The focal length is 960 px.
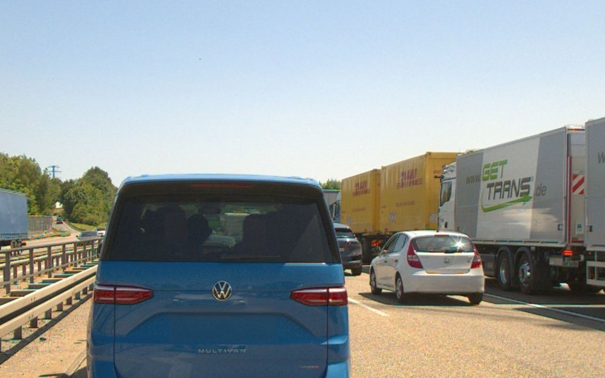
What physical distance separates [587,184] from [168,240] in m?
15.6

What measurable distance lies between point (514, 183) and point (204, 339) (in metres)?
19.2

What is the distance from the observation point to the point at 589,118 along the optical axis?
20.1 m

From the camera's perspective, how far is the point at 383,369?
1059 centimetres

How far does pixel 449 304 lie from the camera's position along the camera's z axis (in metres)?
19.7

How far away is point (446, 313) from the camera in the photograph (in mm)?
17755

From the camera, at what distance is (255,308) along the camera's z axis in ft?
20.7

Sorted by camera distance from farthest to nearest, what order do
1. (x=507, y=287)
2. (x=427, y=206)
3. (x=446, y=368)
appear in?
(x=427, y=206), (x=507, y=287), (x=446, y=368)

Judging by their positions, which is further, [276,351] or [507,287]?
[507,287]

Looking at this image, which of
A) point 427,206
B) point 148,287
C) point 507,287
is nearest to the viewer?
point 148,287

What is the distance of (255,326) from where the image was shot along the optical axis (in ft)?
20.7

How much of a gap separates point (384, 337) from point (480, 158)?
1451 centimetres

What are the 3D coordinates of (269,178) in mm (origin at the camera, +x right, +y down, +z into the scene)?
(-219, -67, 6344)

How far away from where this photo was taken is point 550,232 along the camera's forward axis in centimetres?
2207

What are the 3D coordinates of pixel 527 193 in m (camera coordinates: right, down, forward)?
(5.36, 0.10, 23.63)

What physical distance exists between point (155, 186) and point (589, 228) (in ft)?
50.4

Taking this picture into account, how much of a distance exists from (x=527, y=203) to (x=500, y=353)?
39.1ft

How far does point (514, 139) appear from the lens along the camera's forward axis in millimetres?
24472

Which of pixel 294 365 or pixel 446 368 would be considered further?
pixel 446 368

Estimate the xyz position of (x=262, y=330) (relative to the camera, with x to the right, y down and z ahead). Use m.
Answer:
(-0.27, 0.89, 6.31)

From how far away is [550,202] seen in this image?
21.9m

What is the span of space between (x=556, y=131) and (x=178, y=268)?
56.6 ft

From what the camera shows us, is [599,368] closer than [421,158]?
Yes
